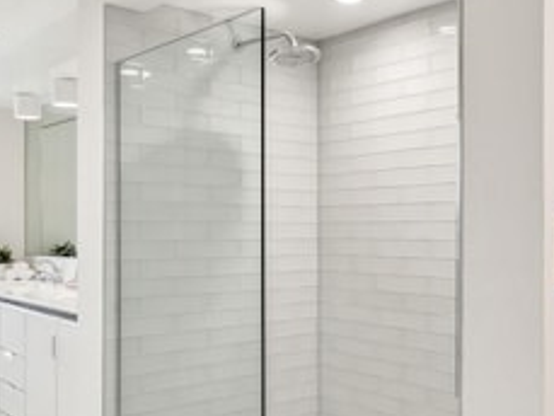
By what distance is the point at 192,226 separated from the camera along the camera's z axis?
2764 millimetres

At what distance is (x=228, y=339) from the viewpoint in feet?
8.77

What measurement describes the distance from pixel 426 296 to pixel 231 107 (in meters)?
1.08

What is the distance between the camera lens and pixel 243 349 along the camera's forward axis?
2.63 metres

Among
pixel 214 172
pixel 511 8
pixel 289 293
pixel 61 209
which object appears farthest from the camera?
pixel 61 209

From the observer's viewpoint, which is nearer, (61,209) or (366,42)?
(366,42)

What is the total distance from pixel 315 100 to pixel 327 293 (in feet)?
3.04

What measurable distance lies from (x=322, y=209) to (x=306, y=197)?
0.32 ft

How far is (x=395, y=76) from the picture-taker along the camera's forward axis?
3.05 m

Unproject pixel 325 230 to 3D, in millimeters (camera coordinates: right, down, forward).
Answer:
(242, 109, 3464)

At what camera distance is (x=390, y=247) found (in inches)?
121

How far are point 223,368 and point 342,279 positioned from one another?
875mm

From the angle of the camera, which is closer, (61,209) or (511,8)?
(511,8)

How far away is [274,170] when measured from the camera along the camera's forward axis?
3.38m

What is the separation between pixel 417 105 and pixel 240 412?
1.38m

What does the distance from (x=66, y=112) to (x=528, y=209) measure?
431 centimetres

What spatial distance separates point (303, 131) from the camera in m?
3.50

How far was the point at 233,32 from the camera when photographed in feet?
8.32

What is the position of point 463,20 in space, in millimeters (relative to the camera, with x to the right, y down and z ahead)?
(393, -392, 1491)

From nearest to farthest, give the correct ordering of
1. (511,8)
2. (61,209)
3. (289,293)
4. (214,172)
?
(511,8), (214,172), (289,293), (61,209)

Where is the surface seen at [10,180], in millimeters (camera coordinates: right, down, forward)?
(-1874, -198, 5582)

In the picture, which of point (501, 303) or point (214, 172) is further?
point (214, 172)

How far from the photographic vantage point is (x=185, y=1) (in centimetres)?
284
